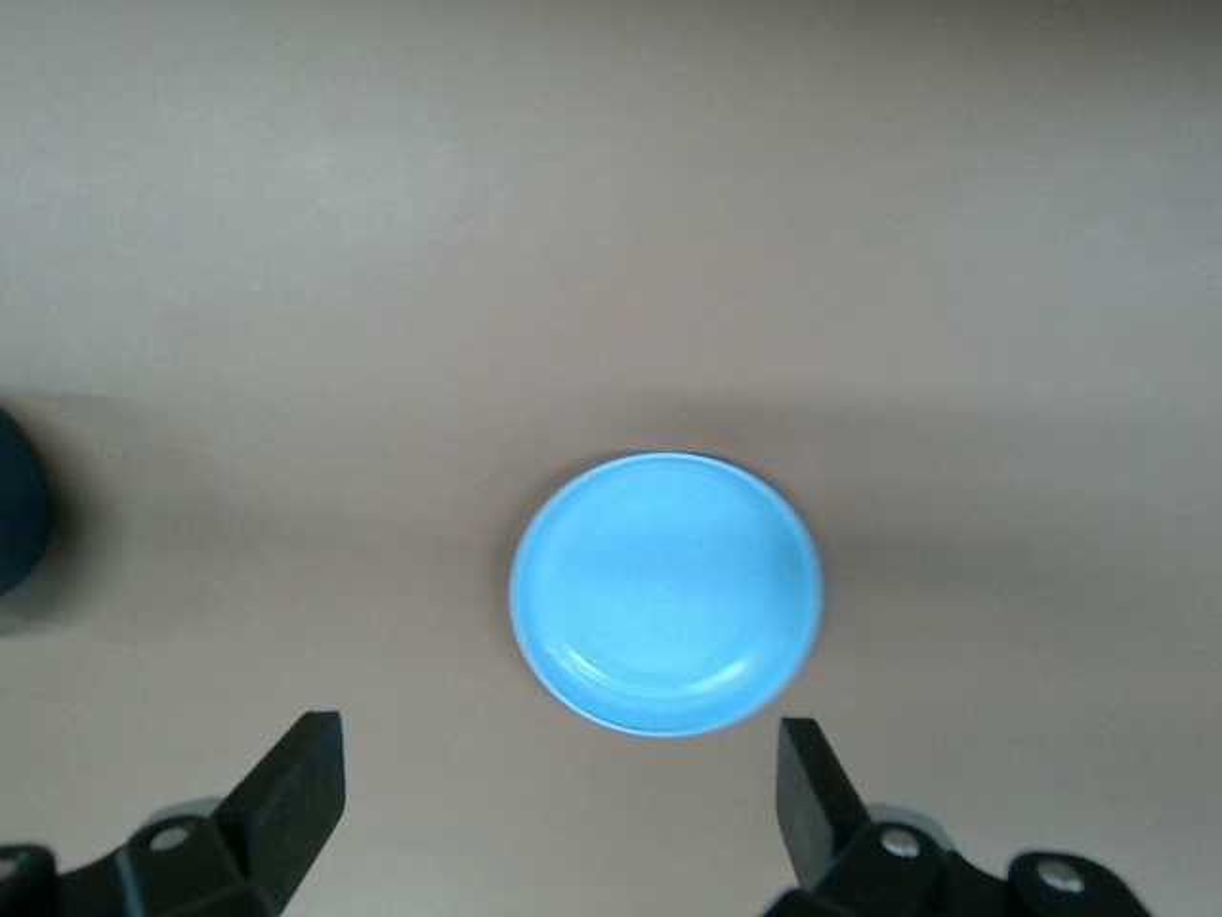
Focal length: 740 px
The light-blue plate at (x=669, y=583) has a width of 20 centimetres.
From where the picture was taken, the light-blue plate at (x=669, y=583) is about 50 centimetres away.
